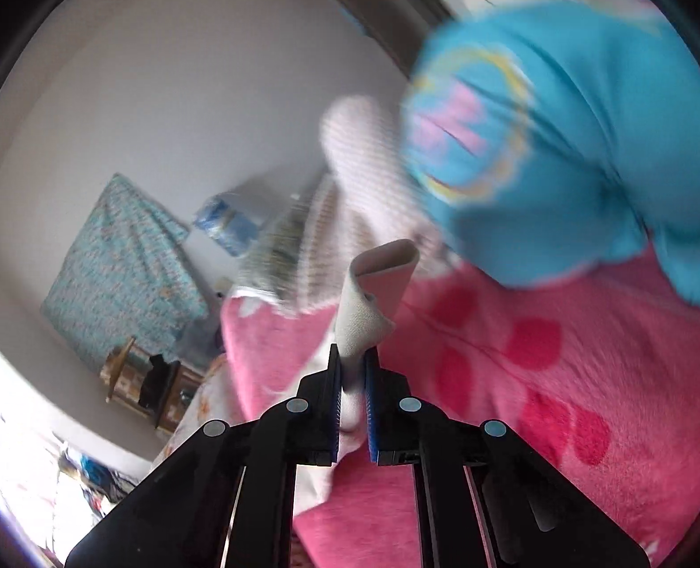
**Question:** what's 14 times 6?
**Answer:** 84

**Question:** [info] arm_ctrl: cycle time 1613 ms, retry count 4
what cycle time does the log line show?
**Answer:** 1613 ms

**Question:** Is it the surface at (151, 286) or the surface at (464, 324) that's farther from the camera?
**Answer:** The surface at (151, 286)

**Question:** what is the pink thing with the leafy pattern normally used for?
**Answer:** it's normally used to keep someone warm, like on a bed.

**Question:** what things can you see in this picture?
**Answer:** gripper, pale cloth, pink blanket, blue fabric item, hanging patterned cloth, wall

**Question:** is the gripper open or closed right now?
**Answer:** closed on some pale fabric

